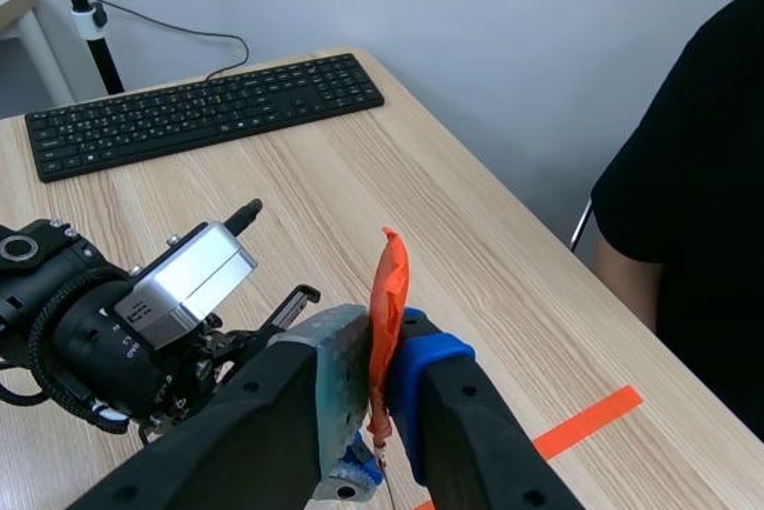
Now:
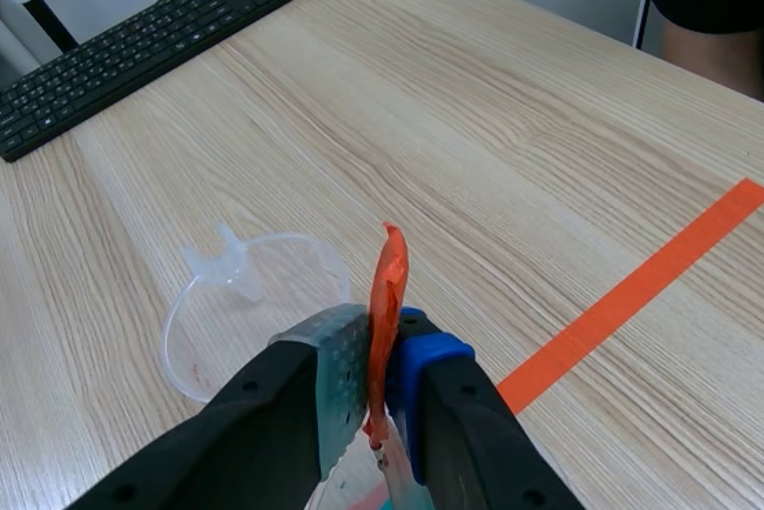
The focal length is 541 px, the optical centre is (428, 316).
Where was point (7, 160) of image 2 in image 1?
[42, 180]
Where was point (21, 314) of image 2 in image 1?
hidden
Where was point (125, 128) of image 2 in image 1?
[162, 187]
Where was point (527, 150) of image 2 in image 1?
[489, 318]
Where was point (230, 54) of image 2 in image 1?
[267, 150]
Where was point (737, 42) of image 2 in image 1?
[643, 273]
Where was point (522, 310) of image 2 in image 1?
hidden
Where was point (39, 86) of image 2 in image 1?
[87, 120]
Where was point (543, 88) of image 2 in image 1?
[509, 270]
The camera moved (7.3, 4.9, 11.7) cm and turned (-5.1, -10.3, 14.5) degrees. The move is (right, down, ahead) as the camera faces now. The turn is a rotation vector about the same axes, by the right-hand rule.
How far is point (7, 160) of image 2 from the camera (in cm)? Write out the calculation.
In image 1: (42, 180)
Lens distortion: too large to triangulate
Estimated depth ≈ 52.9 cm
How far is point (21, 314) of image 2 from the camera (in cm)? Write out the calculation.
In image 1: hidden, so can't triangulate
Estimated depth ≈ 41.6 cm
